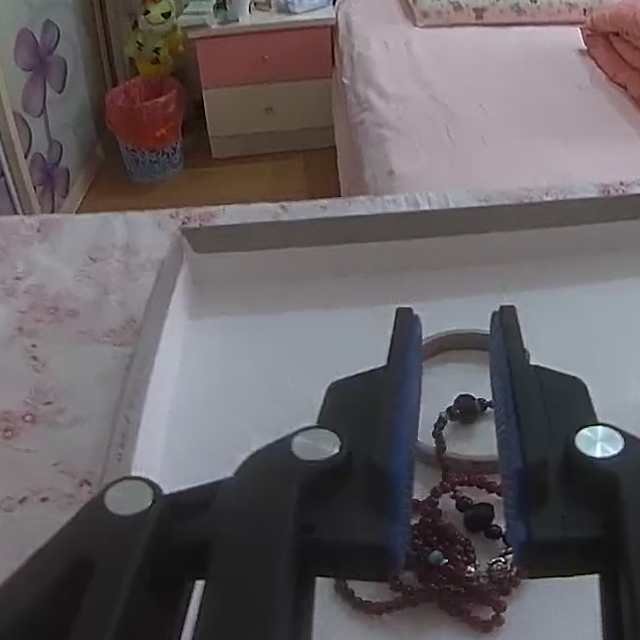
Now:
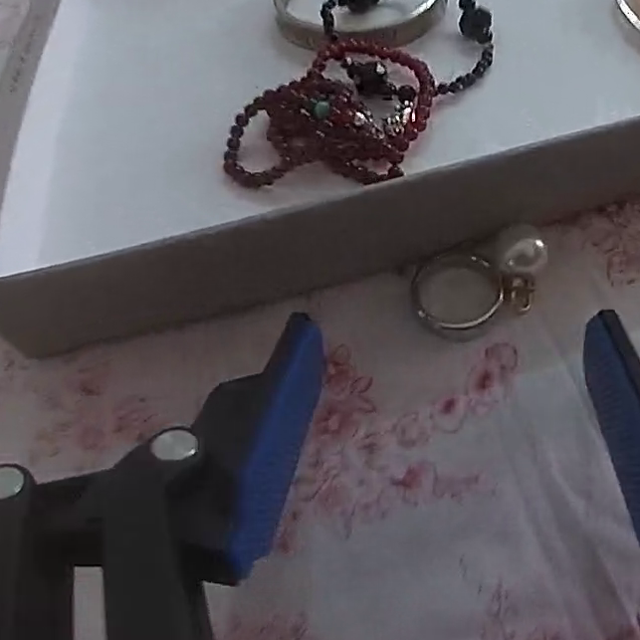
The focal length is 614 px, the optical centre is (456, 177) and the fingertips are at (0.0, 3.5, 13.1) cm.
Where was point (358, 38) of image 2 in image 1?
[468, 467]
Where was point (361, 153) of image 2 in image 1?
[468, 599]
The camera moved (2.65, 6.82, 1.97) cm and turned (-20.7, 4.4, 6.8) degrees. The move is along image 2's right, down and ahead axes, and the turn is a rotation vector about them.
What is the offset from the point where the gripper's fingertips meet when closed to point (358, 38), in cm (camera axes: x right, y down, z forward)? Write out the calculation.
In image 1: (468, 467)
Lens distortion: too large to triangulate
Depth ≈ 19.1 cm
Right of the camera ≈ -3.1 cm
Down from the camera ≈ -4.5 cm
Offset = (right, down, depth) − fingertips = (-3.1, -4.5, 19.1) − (0.0, 3.5, 13.1) = (-3.1, -8.0, 6.0) cm
Would the fingertips close on that exact spot? no
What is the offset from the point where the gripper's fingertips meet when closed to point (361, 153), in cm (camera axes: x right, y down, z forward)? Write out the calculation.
In image 1: (468, 599)
Lens distortion: too large to triangulate
Depth ≈ 16.0 cm
Right of the camera = (x − centre x) × depth / focal length = (361 − 456) × 16.0 / 614 = -2.5 cm
Down from the camera = (y − centre y) × depth / focal length = (153 − 177) × 16.0 / 614 = -0.6 cm
Offset = (right, down, depth) − fingertips = (-2.5, -0.6, 16.0) − (0.0, 3.5, 13.1) = (-2.5, -4.1, 2.9) cm
Would the fingertips close on that exact spot? no
